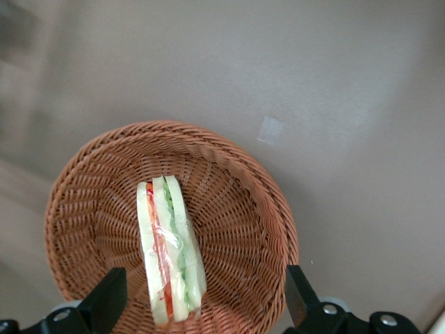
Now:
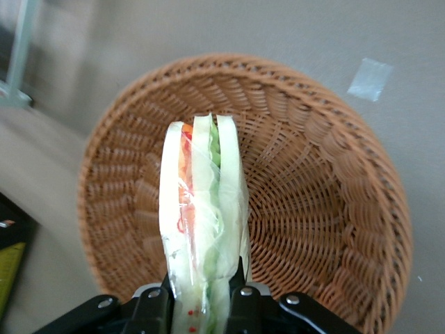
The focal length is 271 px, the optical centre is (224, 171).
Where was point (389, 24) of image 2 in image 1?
[278, 94]
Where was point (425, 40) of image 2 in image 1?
[300, 106]
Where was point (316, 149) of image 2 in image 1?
[238, 180]
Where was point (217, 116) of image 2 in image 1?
[166, 177]
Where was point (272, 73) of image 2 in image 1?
[201, 136]
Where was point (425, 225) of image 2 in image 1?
[311, 226]
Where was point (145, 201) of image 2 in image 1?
[105, 228]
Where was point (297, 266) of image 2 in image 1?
[231, 265]
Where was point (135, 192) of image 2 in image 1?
[96, 221]
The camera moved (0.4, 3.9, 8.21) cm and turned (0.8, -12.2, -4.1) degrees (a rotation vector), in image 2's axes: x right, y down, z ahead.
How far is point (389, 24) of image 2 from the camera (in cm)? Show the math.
Same point in image 1: (278, 94)
Lens distortion: small
With the camera's turn undone = (278, 94) rotated by (-0.8, 12.2, 4.1) degrees = (347, 99)
Shift in y = 99 - 24 = 75 px
Pixels from centre = 99 - 171 = -72 px
Depth = (focal length · move down - pixels from centre · move ahead) / shift = (271 · 3.9 - (-72) · 8.21) / 75 = (1056.9 - (-591.12)) / 75 = 1648.02 / 75 = 22.0 cm
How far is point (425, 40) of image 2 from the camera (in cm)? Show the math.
Same point in image 1: (300, 106)
Lens distortion: small
With the camera's turn undone = (300, 106) rotated by (-0.8, 12.2, 4.1) degrees = (372, 113)
Shift in y = 113 - 40 = 73 px
Pixels from centre = 113 - 171 = -58 px
Depth = (focal length · move down - pixels from centre · move ahead) / shift = (271 · 3.9 - (-58) · 8.21) / 73 = (1056.9 - (-476.18)) / 73 = 1533.08 / 73 = 21.0 cm
